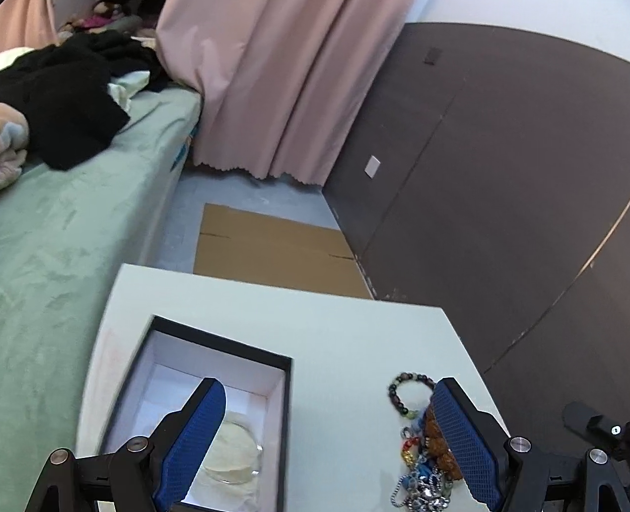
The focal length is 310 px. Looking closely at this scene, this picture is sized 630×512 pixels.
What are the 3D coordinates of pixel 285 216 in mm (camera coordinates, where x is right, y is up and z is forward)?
(-141, 189, 1437)

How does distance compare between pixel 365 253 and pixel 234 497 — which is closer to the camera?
pixel 234 497

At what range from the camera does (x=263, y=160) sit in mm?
1506

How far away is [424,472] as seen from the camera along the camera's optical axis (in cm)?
20.3

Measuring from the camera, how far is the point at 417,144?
3.563 feet

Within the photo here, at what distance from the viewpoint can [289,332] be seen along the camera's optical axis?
0.972ft

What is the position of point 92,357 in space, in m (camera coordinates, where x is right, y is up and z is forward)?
(-0.180, -0.073, 0.187)

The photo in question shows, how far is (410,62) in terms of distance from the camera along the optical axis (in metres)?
1.20

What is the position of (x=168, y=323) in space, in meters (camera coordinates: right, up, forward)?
(-0.099, -0.042, 0.185)

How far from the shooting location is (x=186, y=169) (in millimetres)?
1455

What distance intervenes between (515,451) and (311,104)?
62.14 inches

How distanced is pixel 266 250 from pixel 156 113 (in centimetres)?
65.3

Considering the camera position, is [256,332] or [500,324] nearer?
[256,332]

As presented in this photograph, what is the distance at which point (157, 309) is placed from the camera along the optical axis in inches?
9.95

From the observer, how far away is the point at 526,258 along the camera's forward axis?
2.027 feet

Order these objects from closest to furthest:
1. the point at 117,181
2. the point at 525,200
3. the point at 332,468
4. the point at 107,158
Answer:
1. the point at 332,468
2. the point at 117,181
3. the point at 107,158
4. the point at 525,200

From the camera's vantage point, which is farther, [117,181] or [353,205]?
[353,205]

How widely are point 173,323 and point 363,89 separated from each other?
159.3 cm

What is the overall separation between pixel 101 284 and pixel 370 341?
0.976ft

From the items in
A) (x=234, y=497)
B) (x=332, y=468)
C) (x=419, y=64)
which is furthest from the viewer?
(x=419, y=64)

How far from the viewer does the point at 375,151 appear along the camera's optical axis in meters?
1.36

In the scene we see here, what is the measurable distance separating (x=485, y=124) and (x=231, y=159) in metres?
1.15

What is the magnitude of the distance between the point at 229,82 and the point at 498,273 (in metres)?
1.24
